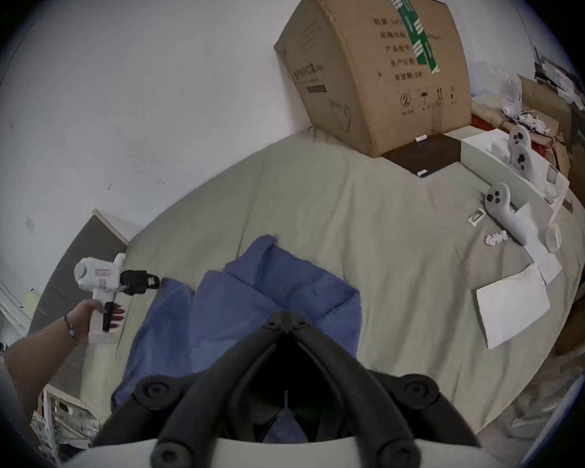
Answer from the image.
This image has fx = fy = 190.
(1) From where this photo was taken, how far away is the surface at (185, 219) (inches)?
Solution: 28.5
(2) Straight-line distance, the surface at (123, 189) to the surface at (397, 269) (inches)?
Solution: 55.3
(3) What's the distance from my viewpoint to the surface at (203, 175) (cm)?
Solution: 96.7
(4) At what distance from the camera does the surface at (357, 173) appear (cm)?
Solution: 44.9
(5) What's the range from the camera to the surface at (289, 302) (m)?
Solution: 0.277
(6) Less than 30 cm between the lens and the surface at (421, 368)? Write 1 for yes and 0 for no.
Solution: 1
